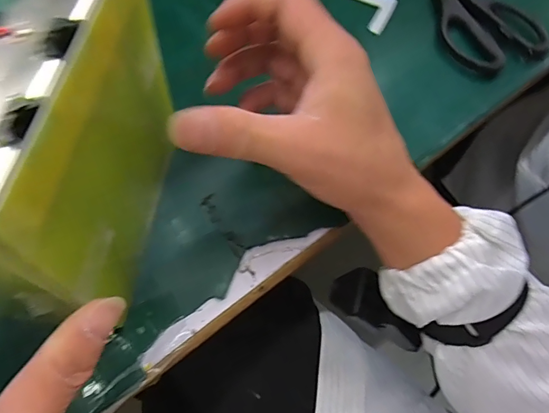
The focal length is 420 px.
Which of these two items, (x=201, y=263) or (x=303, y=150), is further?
(x=201, y=263)

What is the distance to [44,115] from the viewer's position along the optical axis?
0.410 feet

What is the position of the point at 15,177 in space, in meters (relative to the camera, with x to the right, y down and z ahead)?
(-0.073, -0.008, 0.116)

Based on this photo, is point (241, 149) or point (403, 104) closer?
point (241, 149)

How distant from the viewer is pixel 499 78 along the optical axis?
332mm

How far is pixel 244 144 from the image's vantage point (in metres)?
0.18

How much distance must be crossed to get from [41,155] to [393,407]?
1.033ft

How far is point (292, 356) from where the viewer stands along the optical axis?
14.68 inches

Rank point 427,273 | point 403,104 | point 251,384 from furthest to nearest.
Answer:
1. point 251,384
2. point 403,104
3. point 427,273

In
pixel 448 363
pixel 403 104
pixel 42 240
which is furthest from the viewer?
pixel 403 104

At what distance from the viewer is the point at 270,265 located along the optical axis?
0.849 feet

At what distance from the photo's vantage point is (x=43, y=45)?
0.13 metres

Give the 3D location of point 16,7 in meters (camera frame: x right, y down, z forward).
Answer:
(-0.090, -0.069, 0.141)

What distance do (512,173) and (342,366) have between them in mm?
394

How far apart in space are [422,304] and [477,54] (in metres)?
0.22

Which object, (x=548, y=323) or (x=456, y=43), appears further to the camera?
(x=456, y=43)

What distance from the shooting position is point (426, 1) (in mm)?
368

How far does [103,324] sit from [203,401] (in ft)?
0.81

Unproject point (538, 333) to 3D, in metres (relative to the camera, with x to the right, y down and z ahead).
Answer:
(0.141, 0.068, 0.233)

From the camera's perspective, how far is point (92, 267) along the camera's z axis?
0.606ft

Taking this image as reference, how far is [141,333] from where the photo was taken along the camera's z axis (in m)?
0.23

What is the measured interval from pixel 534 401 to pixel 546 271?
46.5 centimetres

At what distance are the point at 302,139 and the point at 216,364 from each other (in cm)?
26.8
